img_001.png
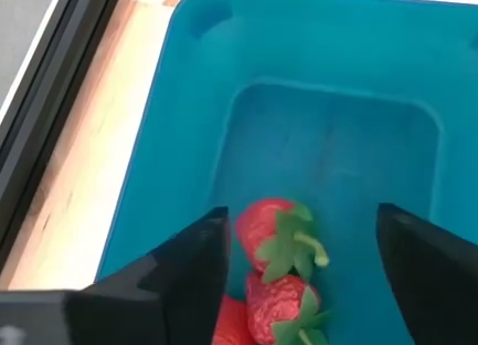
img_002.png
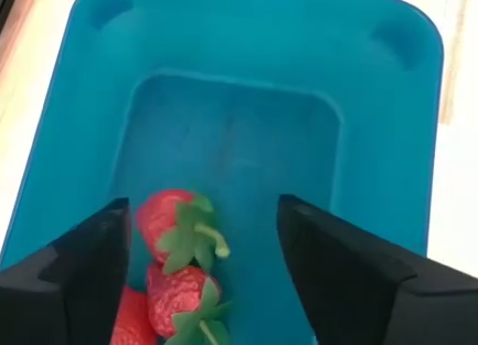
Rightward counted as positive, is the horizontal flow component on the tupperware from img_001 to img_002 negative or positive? negative
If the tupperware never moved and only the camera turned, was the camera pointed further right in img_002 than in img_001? yes
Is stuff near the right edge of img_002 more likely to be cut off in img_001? yes
